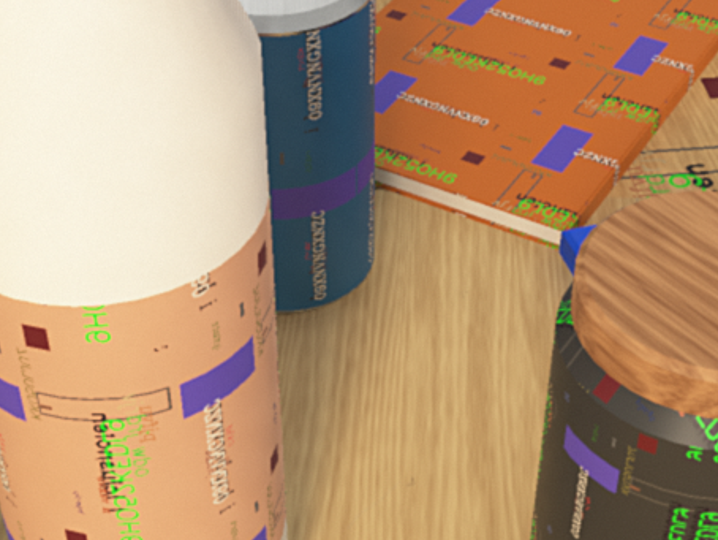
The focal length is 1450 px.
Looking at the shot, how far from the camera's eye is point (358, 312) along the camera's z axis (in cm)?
52.5

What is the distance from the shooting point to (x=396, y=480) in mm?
463

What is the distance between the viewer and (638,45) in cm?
64.6

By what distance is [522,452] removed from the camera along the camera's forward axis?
1.549 feet

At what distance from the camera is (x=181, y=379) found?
321 mm

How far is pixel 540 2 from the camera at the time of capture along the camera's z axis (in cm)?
67.5

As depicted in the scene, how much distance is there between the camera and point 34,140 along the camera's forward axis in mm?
276

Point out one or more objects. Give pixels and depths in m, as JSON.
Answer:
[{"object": "book", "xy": [535, 76], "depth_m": 0.626}]

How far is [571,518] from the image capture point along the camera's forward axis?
0.375 meters
